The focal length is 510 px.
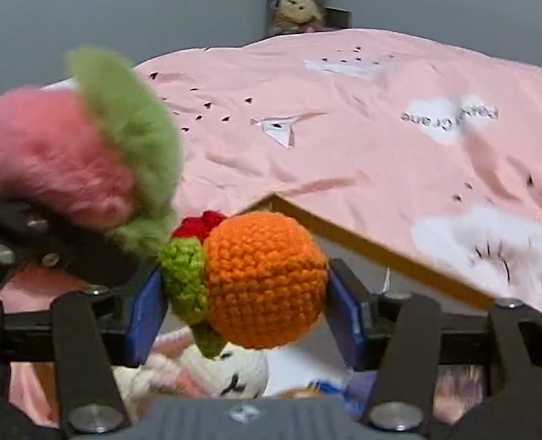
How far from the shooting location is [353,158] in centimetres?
64.1

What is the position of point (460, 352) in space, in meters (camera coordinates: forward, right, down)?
(0.095, 0.038, 0.027)

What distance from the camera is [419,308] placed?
10.1 cm

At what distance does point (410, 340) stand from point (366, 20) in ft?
7.546

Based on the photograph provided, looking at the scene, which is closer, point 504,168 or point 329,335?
point 329,335

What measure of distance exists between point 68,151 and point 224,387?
19.4cm

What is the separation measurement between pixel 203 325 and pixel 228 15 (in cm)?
212.3

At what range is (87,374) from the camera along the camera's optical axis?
0.071m

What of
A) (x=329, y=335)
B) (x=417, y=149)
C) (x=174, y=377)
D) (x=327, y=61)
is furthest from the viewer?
(x=327, y=61)

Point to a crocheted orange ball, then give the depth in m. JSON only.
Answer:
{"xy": [265, 277], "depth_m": 0.127}

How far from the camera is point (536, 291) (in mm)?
421

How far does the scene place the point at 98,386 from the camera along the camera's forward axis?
0.224ft

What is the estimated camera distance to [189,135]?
67.6cm

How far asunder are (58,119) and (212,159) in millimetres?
485

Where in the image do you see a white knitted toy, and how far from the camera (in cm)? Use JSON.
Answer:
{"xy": [219, 372], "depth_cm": 30.4}

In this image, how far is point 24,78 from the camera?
1.395m

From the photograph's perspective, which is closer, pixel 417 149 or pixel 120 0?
pixel 417 149

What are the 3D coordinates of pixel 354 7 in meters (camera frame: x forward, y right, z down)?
(2.159, 0.390, -0.959)

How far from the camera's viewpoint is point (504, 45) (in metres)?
1.839
